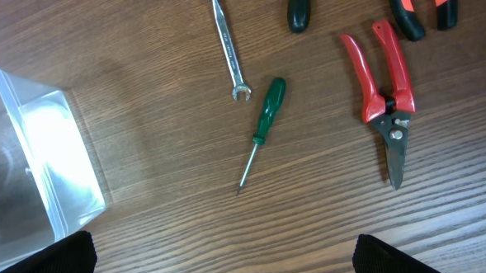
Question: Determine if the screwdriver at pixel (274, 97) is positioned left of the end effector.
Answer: No.

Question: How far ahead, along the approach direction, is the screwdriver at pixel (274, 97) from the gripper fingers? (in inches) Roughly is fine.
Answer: 8 inches.

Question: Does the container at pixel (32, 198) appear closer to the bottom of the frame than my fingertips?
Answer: No.

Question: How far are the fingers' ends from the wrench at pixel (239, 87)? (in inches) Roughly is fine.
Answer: 9 inches.

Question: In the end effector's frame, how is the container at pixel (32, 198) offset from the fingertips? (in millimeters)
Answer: 248 millimeters to the left, 130 millimeters down, 210 millimeters forward.

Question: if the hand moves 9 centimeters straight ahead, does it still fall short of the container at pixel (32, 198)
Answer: Yes.

